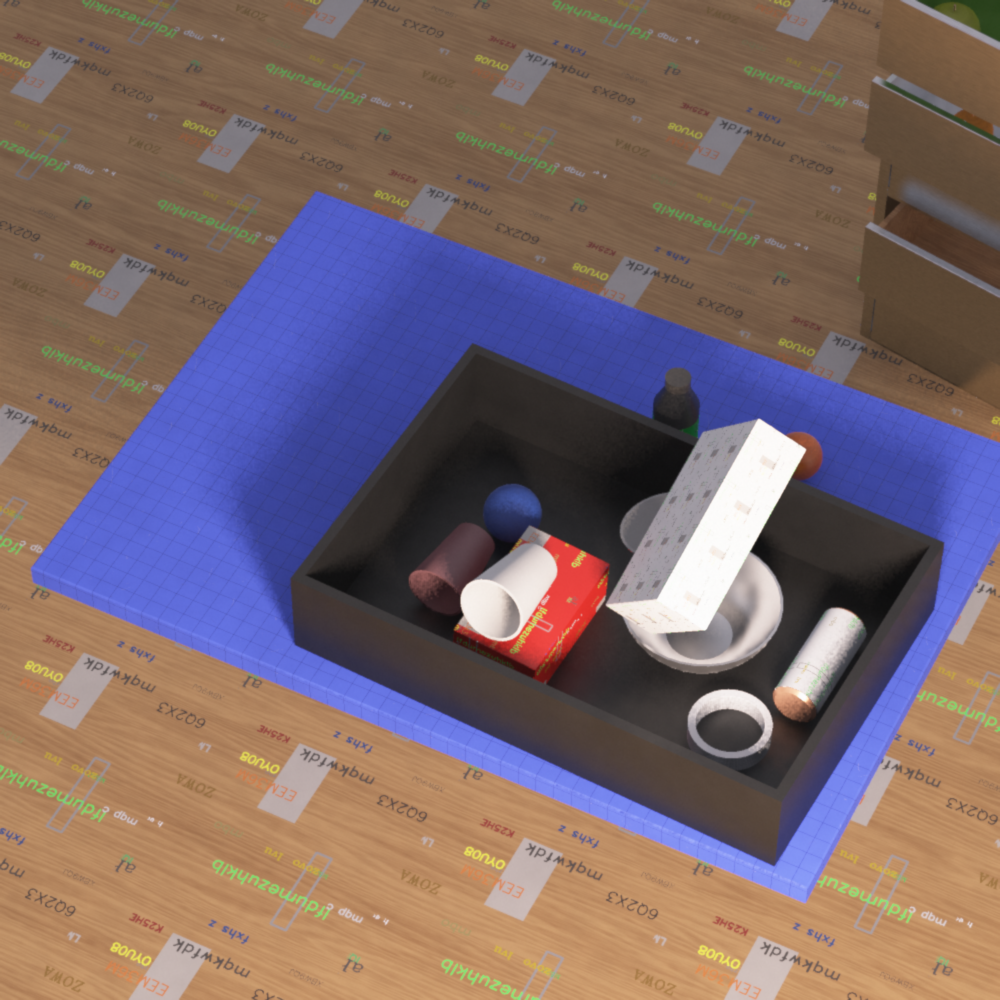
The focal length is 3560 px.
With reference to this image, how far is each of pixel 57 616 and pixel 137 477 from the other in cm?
85.2

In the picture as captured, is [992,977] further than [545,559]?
Yes

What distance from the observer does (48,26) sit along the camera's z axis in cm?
571.3

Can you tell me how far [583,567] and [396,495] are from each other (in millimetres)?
242

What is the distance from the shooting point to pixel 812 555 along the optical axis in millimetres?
4043

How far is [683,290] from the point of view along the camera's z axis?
5.347m

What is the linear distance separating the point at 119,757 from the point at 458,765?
45.6cm

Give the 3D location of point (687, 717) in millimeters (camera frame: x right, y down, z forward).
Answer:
(206, 239, 3917)

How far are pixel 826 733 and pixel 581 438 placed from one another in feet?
1.750

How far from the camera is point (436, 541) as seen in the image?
4.075 metres

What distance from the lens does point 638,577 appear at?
383.3 centimetres

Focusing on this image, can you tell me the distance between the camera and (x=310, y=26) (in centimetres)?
571.5

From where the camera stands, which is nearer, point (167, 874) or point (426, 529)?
point (426, 529)

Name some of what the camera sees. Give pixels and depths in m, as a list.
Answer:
- box (705, 527): 3.739 m
- ball (511, 512): 4.026 m

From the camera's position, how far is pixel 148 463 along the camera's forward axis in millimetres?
4153

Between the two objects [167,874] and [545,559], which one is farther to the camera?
[167,874]

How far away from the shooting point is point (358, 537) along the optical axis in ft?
13.108

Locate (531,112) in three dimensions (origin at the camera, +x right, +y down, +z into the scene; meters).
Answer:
(0.049, -0.608, 5.590)
